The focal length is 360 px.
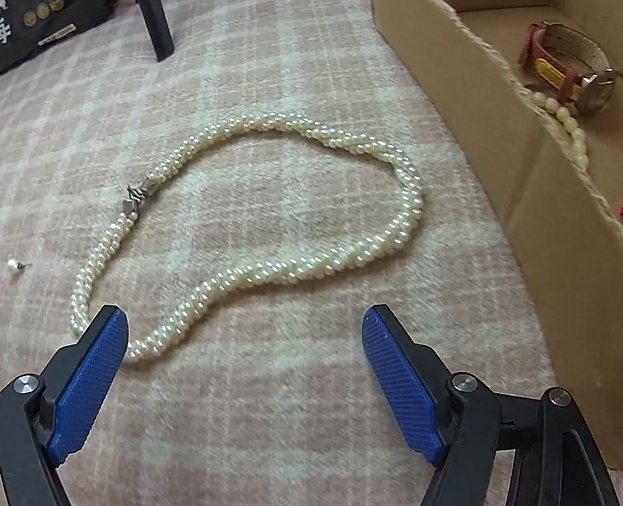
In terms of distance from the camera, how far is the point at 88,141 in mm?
182

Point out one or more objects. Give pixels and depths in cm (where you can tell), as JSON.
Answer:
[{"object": "bead strand", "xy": [566, 121]}, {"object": "black snack bag", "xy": [10, 9], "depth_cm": 20.3}, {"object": "cardboard box", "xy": [477, 98], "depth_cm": 10.9}, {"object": "watch", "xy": [572, 68]}]

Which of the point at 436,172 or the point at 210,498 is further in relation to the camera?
the point at 436,172

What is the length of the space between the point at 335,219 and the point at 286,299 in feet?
0.120

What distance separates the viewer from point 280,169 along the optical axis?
155mm

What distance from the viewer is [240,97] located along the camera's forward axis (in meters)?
0.177

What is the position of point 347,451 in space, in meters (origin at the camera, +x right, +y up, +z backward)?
(0.014, -0.066, -0.107)

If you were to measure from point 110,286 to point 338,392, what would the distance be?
105 millimetres

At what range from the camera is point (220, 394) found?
0.119m

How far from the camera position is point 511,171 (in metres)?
0.107

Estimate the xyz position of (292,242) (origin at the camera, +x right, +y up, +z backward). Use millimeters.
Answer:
(-7, 4, -140)

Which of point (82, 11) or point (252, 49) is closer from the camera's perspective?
point (252, 49)

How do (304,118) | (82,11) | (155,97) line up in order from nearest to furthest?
(304,118) → (155,97) → (82,11)

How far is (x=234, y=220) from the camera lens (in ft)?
0.483

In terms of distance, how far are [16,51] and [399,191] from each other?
15.60 inches

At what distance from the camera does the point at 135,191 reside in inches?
6.17

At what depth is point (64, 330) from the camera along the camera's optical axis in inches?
5.28

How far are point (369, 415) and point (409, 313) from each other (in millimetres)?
37
